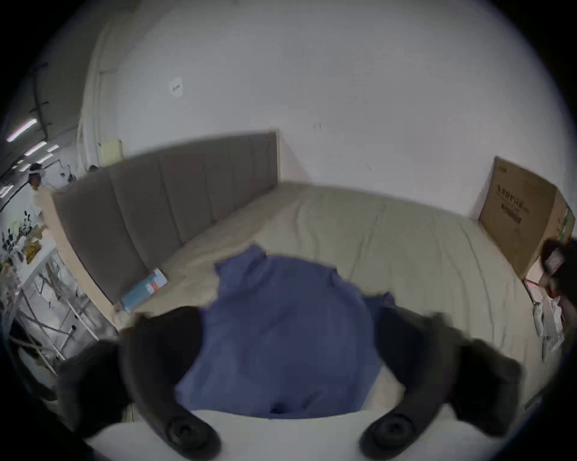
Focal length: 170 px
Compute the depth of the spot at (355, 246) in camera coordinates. Around 512 mm.
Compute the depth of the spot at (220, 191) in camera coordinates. Around 644 mm.
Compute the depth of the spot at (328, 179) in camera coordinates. Around 1054 mm.
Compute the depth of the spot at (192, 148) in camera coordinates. Around 468 mm.
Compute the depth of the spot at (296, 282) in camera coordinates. Around 399 mm.
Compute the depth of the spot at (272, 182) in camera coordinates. Around 1033 mm.
